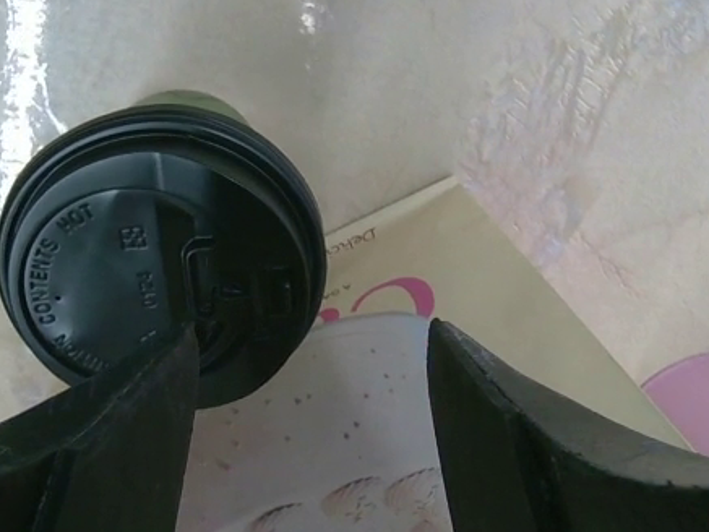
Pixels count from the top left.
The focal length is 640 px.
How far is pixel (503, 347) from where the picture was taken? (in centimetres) 19.9 cm
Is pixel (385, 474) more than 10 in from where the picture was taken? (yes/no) no
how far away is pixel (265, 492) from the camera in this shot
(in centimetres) 18.3 cm
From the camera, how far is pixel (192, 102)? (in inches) 10.1 in
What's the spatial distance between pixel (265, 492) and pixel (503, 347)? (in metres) 0.083 m
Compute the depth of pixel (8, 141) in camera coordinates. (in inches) 9.9 in
